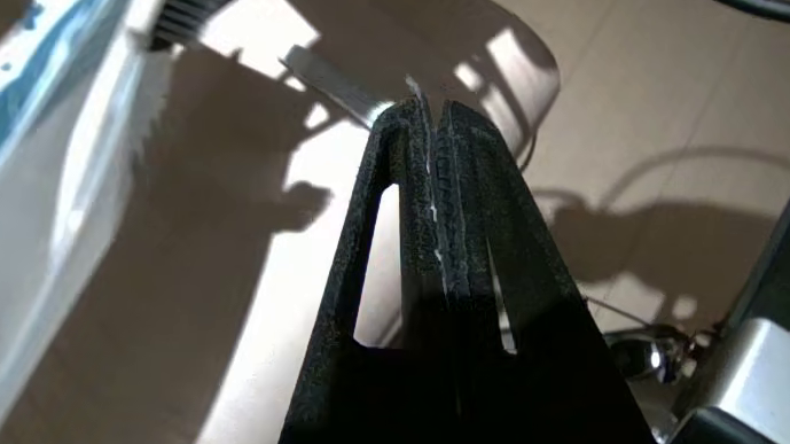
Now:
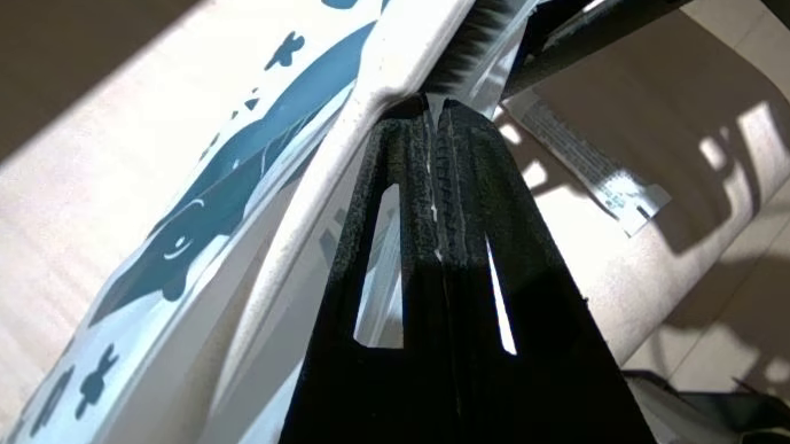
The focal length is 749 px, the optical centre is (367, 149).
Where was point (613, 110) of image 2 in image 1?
[386, 57]
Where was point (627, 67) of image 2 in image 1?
[395, 20]
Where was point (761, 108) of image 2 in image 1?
[506, 34]
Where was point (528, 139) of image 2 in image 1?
[310, 89]
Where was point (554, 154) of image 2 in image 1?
[332, 98]
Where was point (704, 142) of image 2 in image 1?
[459, 69]
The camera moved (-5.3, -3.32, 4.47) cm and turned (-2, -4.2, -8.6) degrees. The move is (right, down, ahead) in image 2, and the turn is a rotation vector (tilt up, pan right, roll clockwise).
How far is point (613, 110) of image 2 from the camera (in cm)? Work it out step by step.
Same point in image 1: (386, 57)
Lens distortion: small
With the camera's turn undone = (386, 57) rotated by (2, 4.2, 8.6) degrees = (457, 38)
Shift in x = 457 - 613 = -156 px
Pixels from centre = 457 - 367 = 90 px
Depth = (focal length × move right - pixels from centre × move ahead) / shift = (749 × (-5.3) - 90 × 4.47) / (-156) = (-3969.7 - 402.3) / (-156) = -4372 / (-156) = 28.0 cm
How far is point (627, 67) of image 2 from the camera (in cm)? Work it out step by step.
Same point in image 1: (395, 20)
Lens distortion: small
With the camera's turn undone = (395, 20) rotated by (2, 4.2, 8.6) degrees = (472, 2)
Shift in x = 472 - 627 = -155 px
Pixels from centre = 472 - 367 = 105 px
Depth = (focal length × move right - pixels from centre × move ahead) / shift = (749 × (-5.3) - 105 × 4.47) / (-155) = (-3969.7 - 469.35) / (-155) = -4439.05 / (-155) = 28.6 cm
